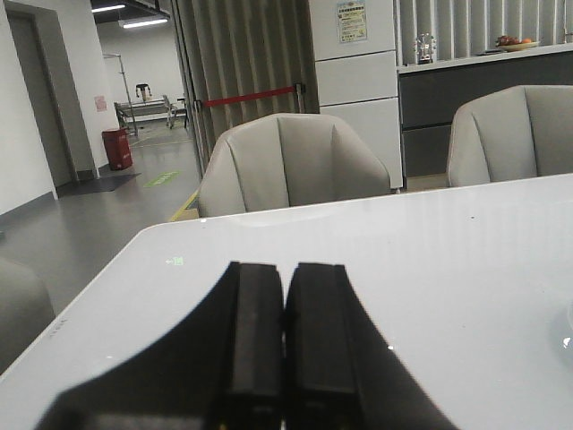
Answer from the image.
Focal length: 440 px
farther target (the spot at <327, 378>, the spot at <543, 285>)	The spot at <543, 285>.
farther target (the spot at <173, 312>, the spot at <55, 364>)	The spot at <173, 312>.
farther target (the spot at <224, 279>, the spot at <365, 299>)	The spot at <365, 299>.
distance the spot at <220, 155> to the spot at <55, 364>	74 cm.
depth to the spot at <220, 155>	116 cm.
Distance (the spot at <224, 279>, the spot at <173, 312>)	49 cm.
